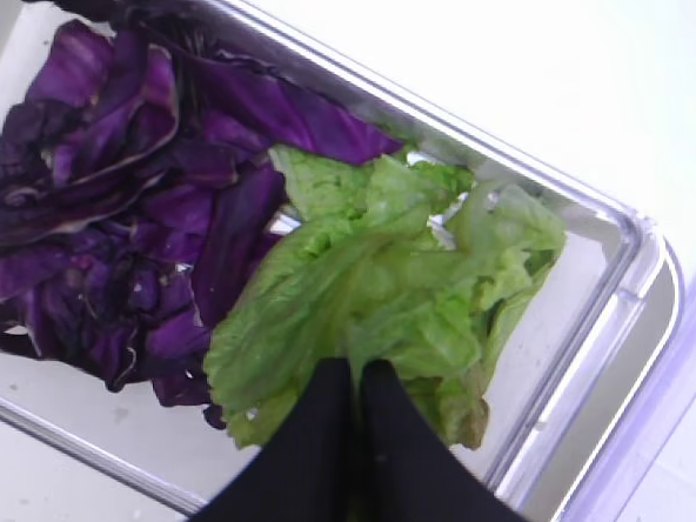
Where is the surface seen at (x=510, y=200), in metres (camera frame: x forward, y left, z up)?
(0.173, -0.049, 0.018)

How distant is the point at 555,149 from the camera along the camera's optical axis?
7.88 inches

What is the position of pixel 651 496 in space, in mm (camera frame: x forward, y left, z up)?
(216, -113, -88)

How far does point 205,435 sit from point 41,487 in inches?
2.59

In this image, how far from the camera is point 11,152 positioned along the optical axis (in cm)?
18.5

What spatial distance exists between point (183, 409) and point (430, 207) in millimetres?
119

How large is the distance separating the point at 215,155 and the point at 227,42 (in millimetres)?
36

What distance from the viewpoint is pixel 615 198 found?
7.95 inches

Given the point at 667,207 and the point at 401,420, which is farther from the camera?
the point at 667,207

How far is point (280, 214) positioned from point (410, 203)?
47 millimetres

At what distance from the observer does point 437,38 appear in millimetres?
196

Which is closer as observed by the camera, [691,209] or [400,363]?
[400,363]

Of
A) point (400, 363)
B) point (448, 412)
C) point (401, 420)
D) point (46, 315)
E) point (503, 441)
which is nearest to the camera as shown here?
point (401, 420)

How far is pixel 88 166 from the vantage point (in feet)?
0.59

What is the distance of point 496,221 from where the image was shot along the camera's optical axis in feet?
0.56

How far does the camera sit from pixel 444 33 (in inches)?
7.72

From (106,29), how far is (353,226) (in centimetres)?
10.6

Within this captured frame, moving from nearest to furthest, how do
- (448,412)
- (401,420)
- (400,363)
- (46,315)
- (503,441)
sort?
(401,420) < (400,363) < (448,412) < (46,315) < (503,441)

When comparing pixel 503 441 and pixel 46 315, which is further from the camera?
pixel 503 441

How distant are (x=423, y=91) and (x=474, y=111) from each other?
0.062 ft

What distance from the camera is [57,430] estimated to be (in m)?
0.22

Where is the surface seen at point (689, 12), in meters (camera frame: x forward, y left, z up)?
(0.193, -0.116, 0.085)

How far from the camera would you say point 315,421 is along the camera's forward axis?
9.1cm
